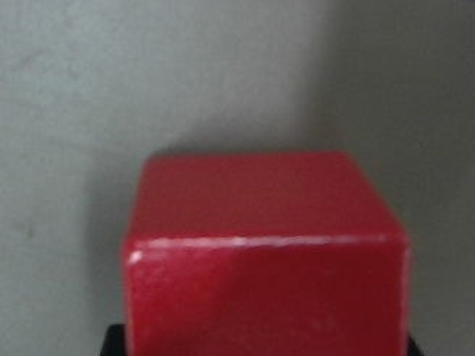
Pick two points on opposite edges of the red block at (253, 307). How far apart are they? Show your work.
Actual size ≈ 4.7 cm
Edge pixels: (128, 307), (404, 307)
Apparent size = 404 - 128 = 276 px
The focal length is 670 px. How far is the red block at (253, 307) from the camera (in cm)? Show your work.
Distance = focal length · actual size / apparent size = 670 · 4.7 / 276 = 11.4 cm
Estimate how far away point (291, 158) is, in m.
0.157
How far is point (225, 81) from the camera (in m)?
0.159
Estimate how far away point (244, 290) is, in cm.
11.3
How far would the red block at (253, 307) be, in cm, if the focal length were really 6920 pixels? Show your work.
Distance = focal length · actual size / apparent size = 6920 · 4.7 / 276 = 117.8 cm
